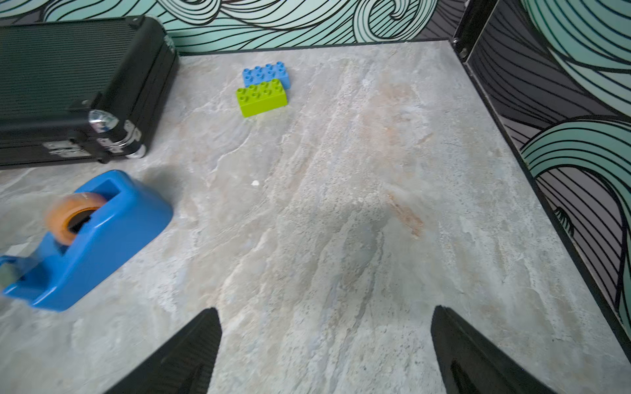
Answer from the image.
[request] Kindly provide the distance between the point at [139, 320] and the point at [319, 97]. In mm, please.
[reply] 325 mm
[request] Kindly provide the distance between the point at [442, 265] and the point at [158, 275]. In mm, please.
[reply] 279 mm
[request] Kindly provide the distance between the point at [438, 339] and the point at [497, 207]. In mm, please.
[reply] 226 mm
[request] From the camera, how far is the point at [319, 97]? In mm, please.
[reply] 339 mm
[request] Of the point at [438, 339] and the point at [497, 207], which one is farther from the camera?
[reply] the point at [497, 207]
[request] How far away does the point at [158, 275] sit from the point where this was shot? In mm, please.
[reply] 213 mm
